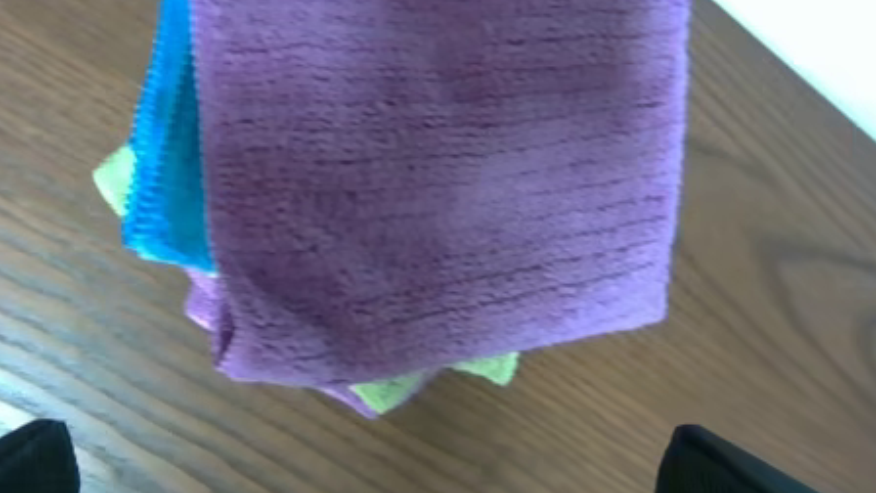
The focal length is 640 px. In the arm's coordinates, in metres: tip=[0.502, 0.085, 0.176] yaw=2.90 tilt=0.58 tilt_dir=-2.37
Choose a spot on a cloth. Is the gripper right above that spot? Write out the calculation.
Cloth: pixel (440, 16)
Spot straight below the gripper: (269, 371)
Gap right in the picture ≈ 0.047 m
Gap up in the picture ≈ 0.095 m
Picture right, in the arm's axes = (cos(yaw), sin(yaw)) = (cos(2.90), sin(2.90)) = (-0.971, 0.239)
Picture up, in the arm's axes = (-sin(yaw), cos(yaw)) = (-0.239, -0.971)
Move = gap right * picture right + gap up * picture up = 0.047 * (-0.971, 0.239) + 0.095 * (-0.239, -0.971) = (-0.068, -0.081) m
Target = tip + move = (0.502, 0.085) + (-0.068, -0.081) = (0.434, 0.004) m
Distance to move = sqrt((-0.068)^2 + (-0.081)^2) = 0.106 m
Lined up (within 0.02 m)? 0.106 >= 0.02, so no
